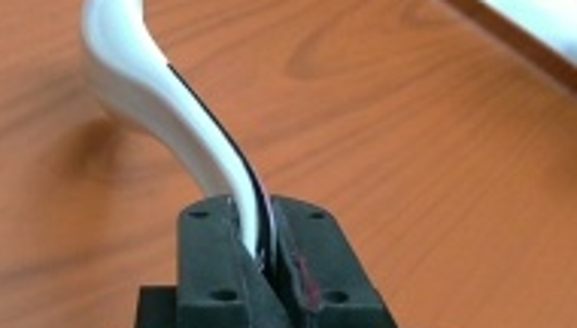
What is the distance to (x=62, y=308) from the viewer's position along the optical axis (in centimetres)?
14.6

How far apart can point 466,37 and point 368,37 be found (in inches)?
2.73

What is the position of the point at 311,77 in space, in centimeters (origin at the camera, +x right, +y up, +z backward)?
(0.8, 3.4, -26.7)

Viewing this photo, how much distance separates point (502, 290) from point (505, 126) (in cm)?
10.3

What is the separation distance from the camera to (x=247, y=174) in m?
0.121

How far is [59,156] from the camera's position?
7.08 inches

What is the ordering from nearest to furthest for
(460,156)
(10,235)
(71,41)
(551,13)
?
(10,235) < (71,41) < (460,156) < (551,13)

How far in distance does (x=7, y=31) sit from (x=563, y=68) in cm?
26.9

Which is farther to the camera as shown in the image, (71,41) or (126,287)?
(71,41)

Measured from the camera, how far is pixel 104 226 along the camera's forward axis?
169 millimetres

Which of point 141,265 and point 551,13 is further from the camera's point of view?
point 551,13

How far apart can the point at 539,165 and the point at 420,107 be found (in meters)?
0.055

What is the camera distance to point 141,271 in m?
0.164

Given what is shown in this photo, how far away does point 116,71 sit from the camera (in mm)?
149

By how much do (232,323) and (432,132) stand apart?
0.212 metres

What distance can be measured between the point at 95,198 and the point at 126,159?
0.066ft

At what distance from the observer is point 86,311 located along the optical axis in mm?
149

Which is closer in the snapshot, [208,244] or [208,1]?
[208,244]

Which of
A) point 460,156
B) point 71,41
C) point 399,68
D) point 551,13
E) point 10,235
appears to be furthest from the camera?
point 551,13

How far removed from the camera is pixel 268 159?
220 millimetres

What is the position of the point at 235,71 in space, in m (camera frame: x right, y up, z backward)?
(-0.021, 0.034, -0.248)

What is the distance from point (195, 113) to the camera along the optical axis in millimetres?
131

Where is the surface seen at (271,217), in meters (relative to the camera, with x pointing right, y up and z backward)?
(-0.003, -0.009, -0.110)
